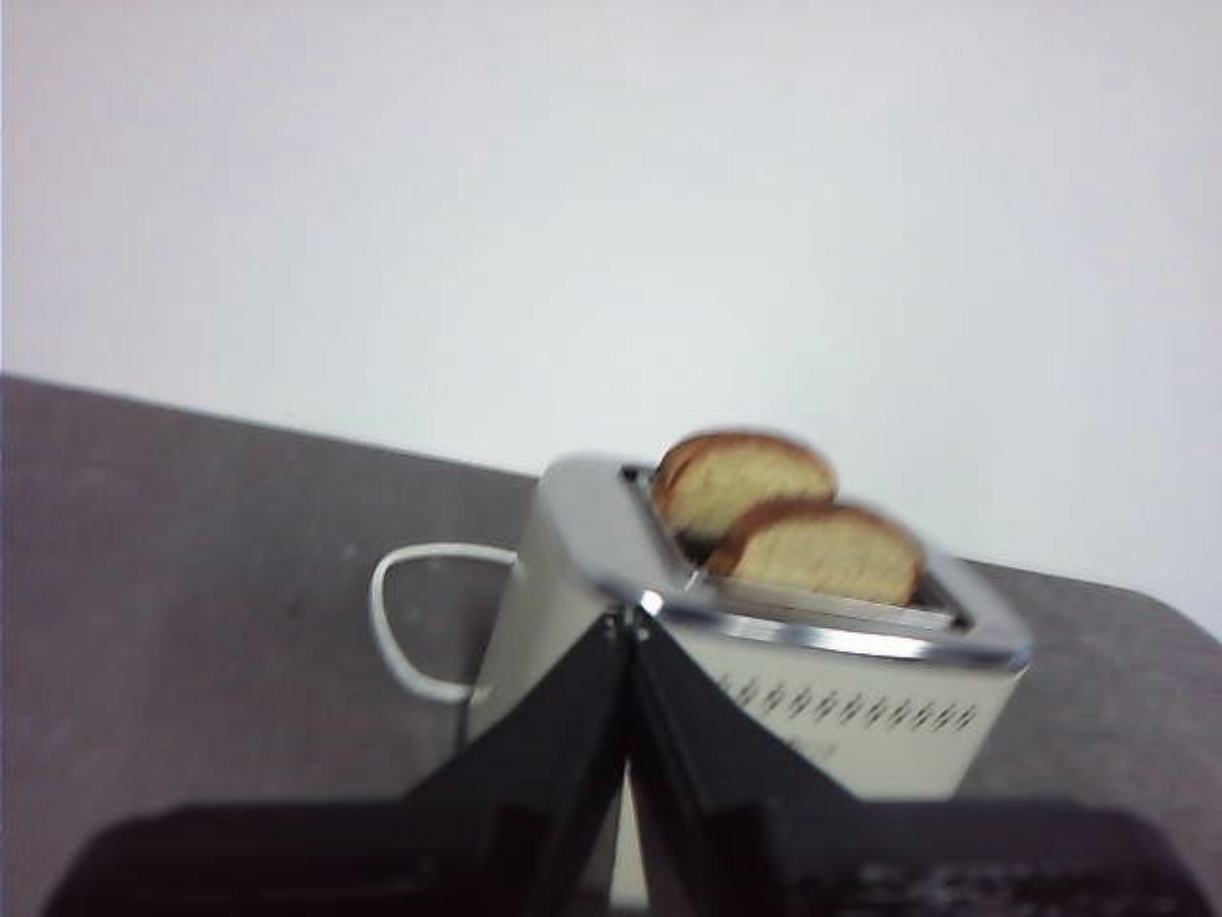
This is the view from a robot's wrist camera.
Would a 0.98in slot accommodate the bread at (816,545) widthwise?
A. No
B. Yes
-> A. No
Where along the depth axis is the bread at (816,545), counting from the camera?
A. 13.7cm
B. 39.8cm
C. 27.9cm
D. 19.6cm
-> B. 39.8cm
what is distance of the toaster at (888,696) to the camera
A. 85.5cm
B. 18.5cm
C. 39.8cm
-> C. 39.8cm
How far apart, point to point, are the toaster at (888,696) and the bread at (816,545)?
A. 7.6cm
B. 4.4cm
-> A. 7.6cm
